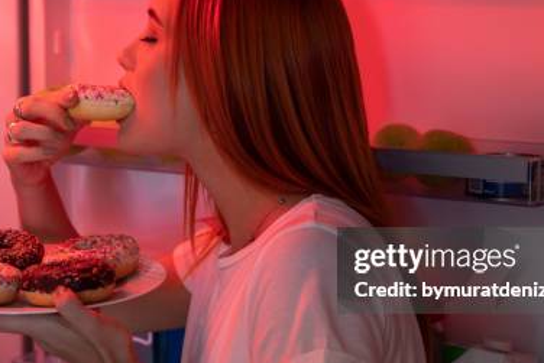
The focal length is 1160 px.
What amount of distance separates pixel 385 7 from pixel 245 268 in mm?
503

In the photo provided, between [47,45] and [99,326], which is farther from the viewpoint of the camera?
[47,45]

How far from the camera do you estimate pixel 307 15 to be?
1270 millimetres

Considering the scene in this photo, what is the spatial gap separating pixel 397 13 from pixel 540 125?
25 centimetres

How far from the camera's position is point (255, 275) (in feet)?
3.97

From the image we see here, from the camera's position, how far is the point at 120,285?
4.34 feet

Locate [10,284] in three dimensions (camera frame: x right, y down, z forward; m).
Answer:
(-0.27, 0.11, 1.20)

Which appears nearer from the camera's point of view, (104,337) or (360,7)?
(104,337)

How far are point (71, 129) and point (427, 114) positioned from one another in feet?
1.61

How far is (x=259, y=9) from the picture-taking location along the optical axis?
4.11 feet

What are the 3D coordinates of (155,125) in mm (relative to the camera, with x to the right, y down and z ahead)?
(-132, -64, 1307)

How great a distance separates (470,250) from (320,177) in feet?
1.28

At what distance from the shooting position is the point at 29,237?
53.8 inches

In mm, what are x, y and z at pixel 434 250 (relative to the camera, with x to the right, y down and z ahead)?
(221, 94, 1580)

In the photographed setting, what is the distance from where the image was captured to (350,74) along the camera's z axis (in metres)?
1.30

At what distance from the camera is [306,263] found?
118cm

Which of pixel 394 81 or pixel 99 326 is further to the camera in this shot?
pixel 394 81

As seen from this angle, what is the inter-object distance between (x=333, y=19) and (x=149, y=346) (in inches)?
28.9

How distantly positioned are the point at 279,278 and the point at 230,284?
0.15 metres

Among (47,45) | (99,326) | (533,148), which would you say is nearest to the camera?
(99,326)

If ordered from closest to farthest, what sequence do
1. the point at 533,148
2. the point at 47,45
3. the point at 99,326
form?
the point at 99,326, the point at 533,148, the point at 47,45

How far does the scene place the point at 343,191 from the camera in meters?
1.30

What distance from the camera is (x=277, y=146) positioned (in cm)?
126
